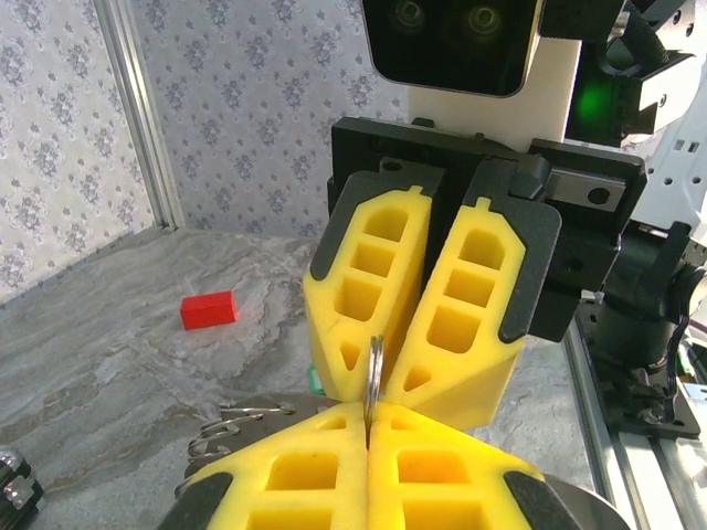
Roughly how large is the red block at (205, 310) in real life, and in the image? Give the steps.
True span ≈ 6.2 cm
Opposite edges: (182, 314), (235, 306)
Span in pixels = √((235 − 182)² + (314 − 306)²) = 54 px
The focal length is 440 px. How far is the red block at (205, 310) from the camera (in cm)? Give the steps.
Distance from the camera = focal length × true span / span in pixels = 440 × 6.2 / 54 = 50.5 cm
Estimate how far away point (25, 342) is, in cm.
51.1
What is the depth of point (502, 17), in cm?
9.7
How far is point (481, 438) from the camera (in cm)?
36.2
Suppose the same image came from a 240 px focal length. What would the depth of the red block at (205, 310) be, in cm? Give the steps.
Distance from the camera = focal length × true span / span in pixels = 240 × 6.2 / 54 = 27.6 cm
